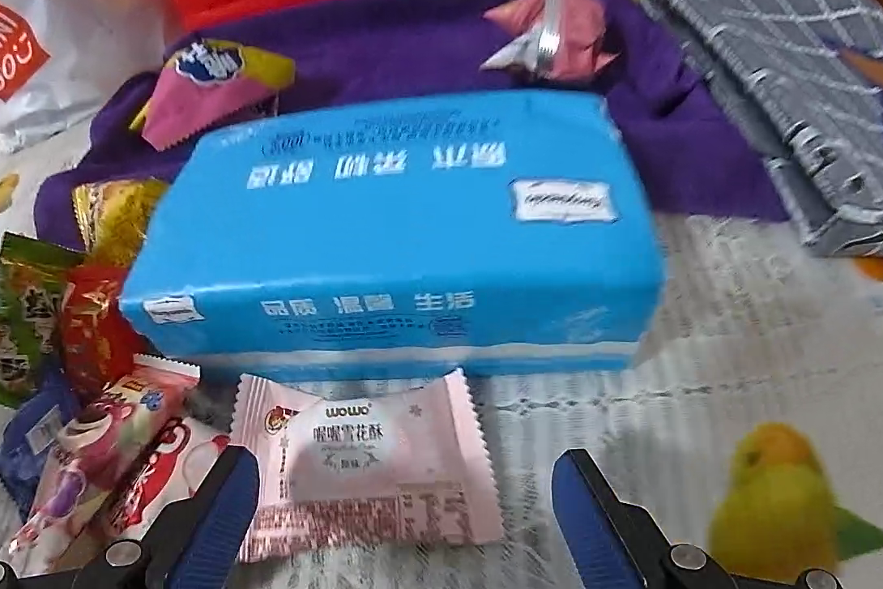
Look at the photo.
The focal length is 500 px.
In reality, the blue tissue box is 3.6 in wide.
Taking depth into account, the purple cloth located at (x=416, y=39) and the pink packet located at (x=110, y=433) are 12.0 in apart.
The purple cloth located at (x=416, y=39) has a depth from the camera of 12.0 in.
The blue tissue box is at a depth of 4.8 in.
